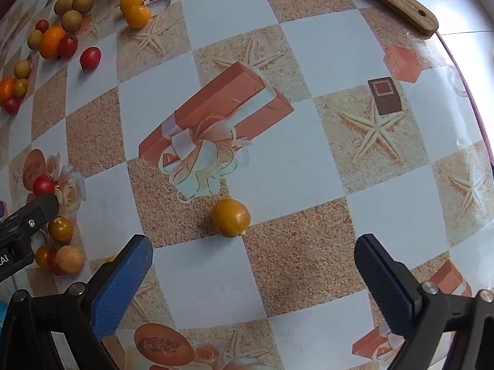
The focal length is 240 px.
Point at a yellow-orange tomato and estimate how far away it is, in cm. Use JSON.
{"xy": [231, 216], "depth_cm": 12.5}
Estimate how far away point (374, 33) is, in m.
0.141
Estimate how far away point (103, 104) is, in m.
0.162
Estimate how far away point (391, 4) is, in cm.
13.3
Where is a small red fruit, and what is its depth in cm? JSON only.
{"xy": [67, 45], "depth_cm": 16.0}
